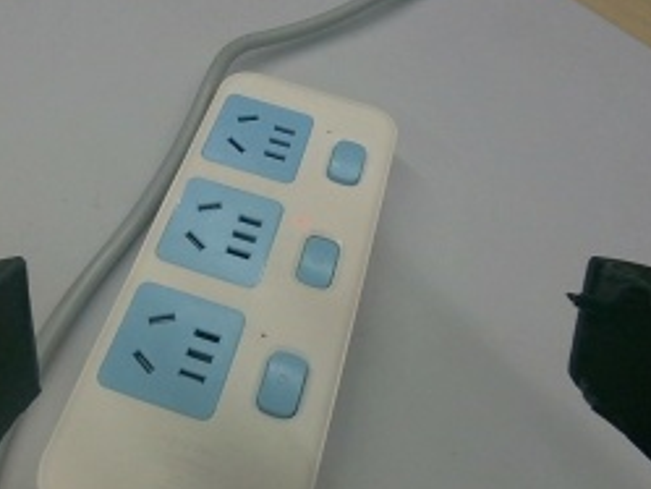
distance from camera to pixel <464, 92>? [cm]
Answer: I'd estimate 28cm.
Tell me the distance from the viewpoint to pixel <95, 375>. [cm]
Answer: It's about 15cm away.
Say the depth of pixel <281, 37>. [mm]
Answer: Around 262mm.
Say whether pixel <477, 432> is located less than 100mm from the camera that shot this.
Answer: No
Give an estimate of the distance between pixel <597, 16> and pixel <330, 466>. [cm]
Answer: Roughly 28cm.
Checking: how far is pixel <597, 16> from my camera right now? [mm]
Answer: I'd estimate 323mm.
